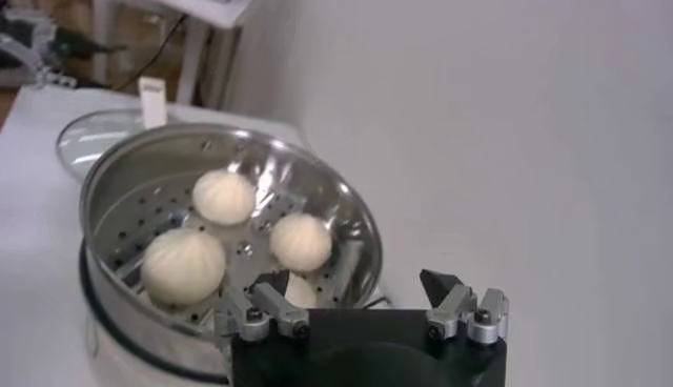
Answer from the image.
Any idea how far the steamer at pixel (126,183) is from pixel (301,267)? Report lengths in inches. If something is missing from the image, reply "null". around 8.2 inches
